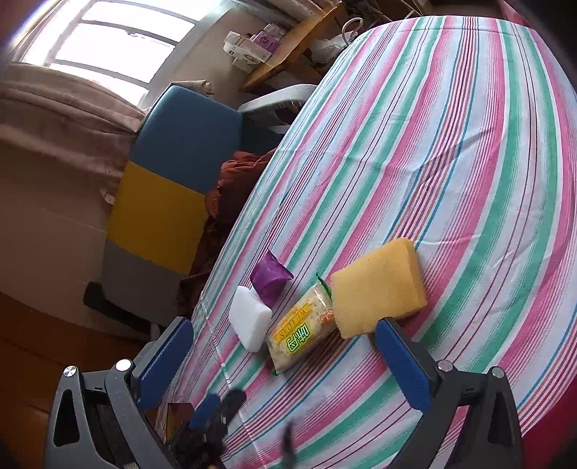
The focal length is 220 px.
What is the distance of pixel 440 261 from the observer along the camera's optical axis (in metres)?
0.14

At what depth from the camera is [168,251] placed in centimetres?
90.5

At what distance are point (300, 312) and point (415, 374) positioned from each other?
15.5cm

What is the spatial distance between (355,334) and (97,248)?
1417 millimetres

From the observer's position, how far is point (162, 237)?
2.866ft

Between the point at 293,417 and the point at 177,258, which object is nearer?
the point at 293,417

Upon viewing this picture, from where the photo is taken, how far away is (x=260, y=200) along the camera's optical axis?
383mm

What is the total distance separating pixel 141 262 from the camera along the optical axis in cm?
89.1

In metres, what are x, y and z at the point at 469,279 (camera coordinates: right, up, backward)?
(0.134, -0.020, -0.117)

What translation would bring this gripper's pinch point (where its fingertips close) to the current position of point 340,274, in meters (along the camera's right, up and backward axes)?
(0.045, 0.018, -0.044)

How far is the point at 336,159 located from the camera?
26.7cm

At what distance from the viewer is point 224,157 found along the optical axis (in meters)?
0.82

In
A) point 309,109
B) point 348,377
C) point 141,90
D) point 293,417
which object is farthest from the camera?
point 141,90

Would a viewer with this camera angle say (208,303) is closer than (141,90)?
Yes

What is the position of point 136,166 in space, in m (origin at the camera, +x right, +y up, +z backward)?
(-0.620, 0.362, -0.737)

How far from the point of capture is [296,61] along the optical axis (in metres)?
0.55

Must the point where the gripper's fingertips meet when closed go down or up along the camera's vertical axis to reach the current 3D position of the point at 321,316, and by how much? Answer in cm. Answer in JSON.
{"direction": "down", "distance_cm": 2.2}

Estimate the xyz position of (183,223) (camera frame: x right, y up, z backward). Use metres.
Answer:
(-0.425, 0.121, -0.875)

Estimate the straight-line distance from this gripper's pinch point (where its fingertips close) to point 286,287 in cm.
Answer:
14.3

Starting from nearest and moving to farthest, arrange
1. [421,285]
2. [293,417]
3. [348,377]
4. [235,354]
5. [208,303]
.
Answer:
[421,285], [348,377], [293,417], [235,354], [208,303]

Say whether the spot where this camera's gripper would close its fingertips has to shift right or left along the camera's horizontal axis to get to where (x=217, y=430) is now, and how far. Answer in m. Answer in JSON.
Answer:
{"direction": "left", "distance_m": 0.057}

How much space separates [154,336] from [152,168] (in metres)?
0.83

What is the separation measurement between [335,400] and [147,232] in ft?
3.16

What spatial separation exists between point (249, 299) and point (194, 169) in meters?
0.73

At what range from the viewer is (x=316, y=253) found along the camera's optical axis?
250 millimetres

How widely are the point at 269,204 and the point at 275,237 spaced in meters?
0.07

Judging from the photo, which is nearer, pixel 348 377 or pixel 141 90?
pixel 348 377
